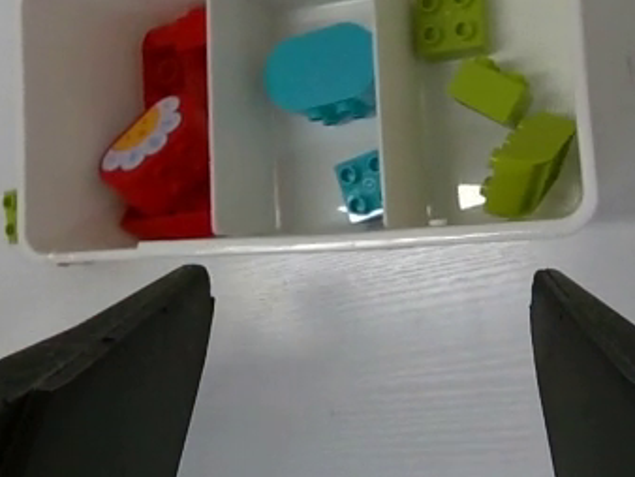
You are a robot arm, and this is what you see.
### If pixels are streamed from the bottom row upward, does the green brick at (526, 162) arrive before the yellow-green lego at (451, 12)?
Yes

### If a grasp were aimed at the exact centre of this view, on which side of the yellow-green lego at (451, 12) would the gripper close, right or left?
Left

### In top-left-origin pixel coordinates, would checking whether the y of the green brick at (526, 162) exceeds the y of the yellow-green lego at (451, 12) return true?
Yes

